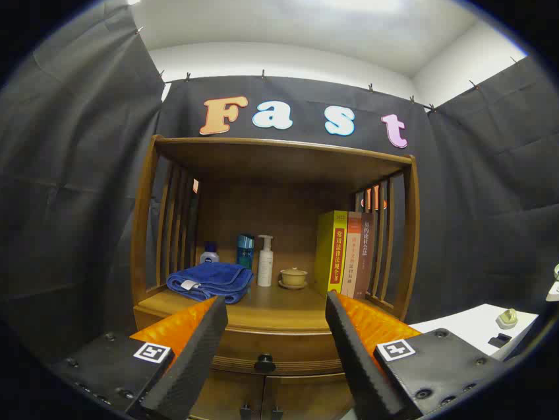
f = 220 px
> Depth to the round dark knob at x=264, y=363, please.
About 0.313m
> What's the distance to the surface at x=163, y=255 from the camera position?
About 0.504m
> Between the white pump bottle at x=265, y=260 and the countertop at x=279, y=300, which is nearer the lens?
The countertop
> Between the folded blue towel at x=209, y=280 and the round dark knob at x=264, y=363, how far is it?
About 0.254m
